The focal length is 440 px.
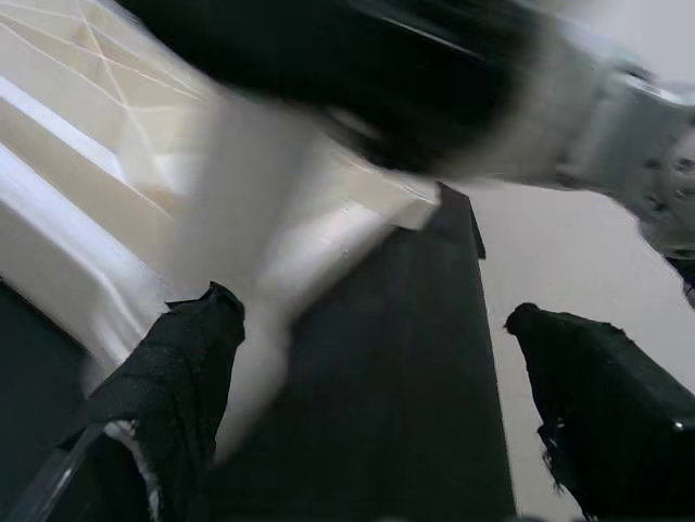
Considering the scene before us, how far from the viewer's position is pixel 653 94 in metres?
0.167

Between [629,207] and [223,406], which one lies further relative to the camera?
[629,207]

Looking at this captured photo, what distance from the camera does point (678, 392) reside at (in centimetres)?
6.6

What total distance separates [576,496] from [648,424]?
2.1 centimetres

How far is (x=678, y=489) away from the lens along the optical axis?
6.2 cm

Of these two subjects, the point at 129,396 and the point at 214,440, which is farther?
the point at 214,440

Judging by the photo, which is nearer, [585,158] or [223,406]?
[223,406]

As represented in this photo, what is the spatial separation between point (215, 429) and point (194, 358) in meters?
0.016

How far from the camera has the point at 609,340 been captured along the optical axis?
7.9cm

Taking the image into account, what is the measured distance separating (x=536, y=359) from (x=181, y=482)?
2.85 inches

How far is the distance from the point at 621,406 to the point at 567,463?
1.8 cm

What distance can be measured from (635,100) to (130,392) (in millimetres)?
191

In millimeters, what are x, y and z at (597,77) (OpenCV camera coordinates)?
(90, -67, 164)

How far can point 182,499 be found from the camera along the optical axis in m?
0.071

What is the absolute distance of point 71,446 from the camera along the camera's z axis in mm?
55

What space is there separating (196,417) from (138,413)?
0.049ft

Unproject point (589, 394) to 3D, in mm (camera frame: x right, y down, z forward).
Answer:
(40, 23, 76)

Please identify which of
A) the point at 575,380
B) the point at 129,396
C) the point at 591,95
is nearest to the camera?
the point at 129,396

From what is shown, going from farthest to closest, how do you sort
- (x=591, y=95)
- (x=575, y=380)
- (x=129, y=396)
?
(x=591, y=95) > (x=575, y=380) > (x=129, y=396)

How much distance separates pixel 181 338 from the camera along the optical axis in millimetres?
76

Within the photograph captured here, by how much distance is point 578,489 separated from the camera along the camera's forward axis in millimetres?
77

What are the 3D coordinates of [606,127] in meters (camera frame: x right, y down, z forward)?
(0.100, -0.052, 0.177)

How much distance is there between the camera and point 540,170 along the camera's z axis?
0.187 m
